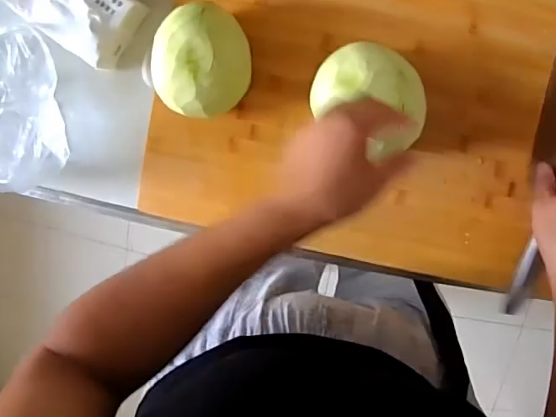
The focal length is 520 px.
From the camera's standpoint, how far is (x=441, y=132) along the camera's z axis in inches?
21.42

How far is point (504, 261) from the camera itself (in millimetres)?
574

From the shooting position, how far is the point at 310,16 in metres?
0.537

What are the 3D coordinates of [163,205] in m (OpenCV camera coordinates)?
(-0.136, -0.003, 0.601)

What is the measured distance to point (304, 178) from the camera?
367 mm

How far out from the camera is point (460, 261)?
580mm

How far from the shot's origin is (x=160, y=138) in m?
0.588

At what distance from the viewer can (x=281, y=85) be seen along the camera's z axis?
1.823 ft

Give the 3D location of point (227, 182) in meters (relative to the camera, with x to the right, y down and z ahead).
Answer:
(-0.058, -0.030, 0.589)

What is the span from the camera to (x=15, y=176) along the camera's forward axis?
1.788 ft

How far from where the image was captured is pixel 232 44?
0.502 meters

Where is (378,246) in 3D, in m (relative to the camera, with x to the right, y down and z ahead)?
(0.114, 0.044, 0.583)
